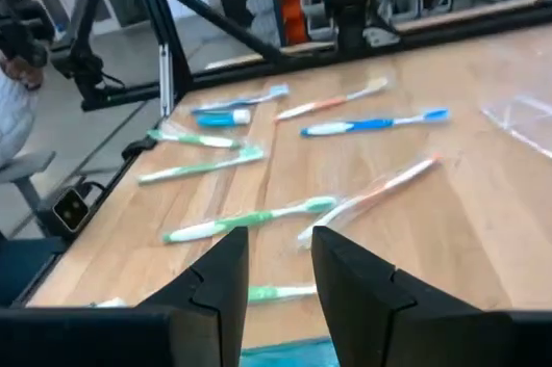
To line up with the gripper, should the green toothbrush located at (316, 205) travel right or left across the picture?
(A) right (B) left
B
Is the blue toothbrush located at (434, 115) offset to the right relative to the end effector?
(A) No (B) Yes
B
